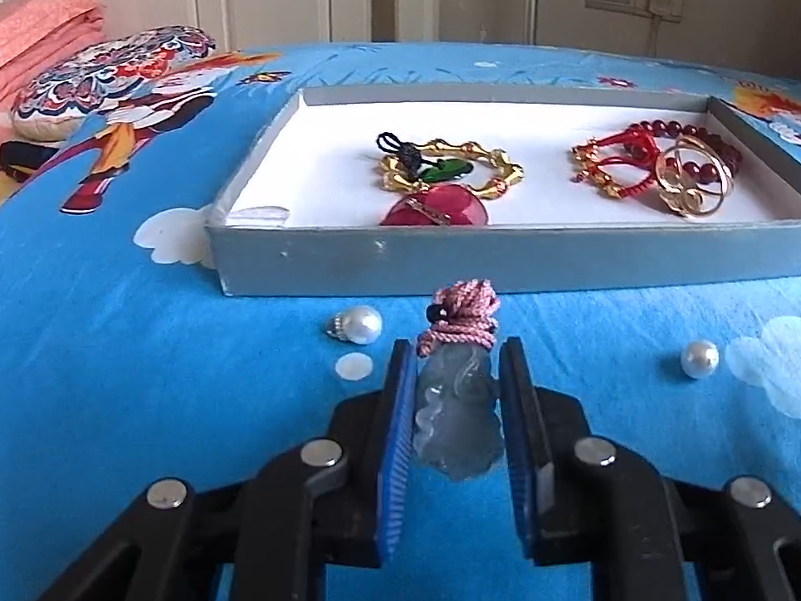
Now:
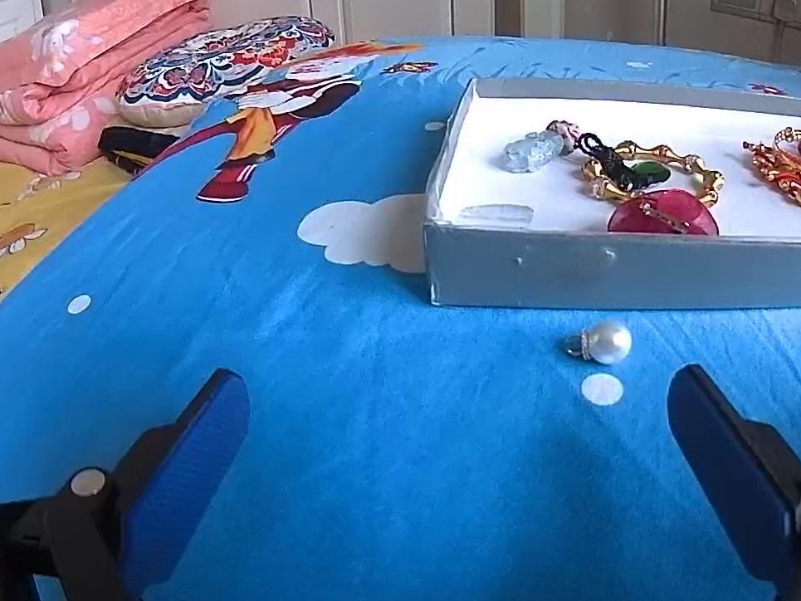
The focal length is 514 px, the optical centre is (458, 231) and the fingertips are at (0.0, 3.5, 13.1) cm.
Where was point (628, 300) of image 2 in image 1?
[390, 286]
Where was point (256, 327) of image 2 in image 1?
[89, 321]
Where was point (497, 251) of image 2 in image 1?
[268, 246]
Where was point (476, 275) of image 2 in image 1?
[256, 268]
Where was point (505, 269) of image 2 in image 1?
[274, 262]
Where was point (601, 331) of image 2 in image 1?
[351, 314]
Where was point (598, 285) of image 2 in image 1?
[363, 274]
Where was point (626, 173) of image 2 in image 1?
[425, 168]
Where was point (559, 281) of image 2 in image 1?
[328, 272]
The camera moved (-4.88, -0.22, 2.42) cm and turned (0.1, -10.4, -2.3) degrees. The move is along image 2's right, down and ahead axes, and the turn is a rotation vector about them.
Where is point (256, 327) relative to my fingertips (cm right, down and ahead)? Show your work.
In image 1: (89, 321)
Lens distortion: too large to triangulate
Depth by eye ~ 17.0 cm
Right of the camera ~ -7.2 cm
Down from the camera ~ 3.4 cm
Offset = (right, down, depth) - fingertips = (-7.2, 3.4, 17.0) - (0.0, 3.5, 13.1) = (-7.2, -0.1, 3.9) cm
Between the fingers? no
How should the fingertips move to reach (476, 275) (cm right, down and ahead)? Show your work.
In image 1: (256, 268)
Lens distortion: too large to triangulate
Depth by eye ~ 16.6 cm
Right of the camera = (x - centre x) * depth / focal length = (476 - 458) * 16.6 / 514 = 0.6 cm
Down from the camera = (y - centre y) * depth / focal length = (275 - 231) * 16.6 / 514 = 1.4 cm
Offset = (right, down, depth) - fingertips = (0.6, 1.4, 16.6) - (0.0, 3.5, 13.1) = (0.6, -2.1, 3.5) cm
Between the fingers? no
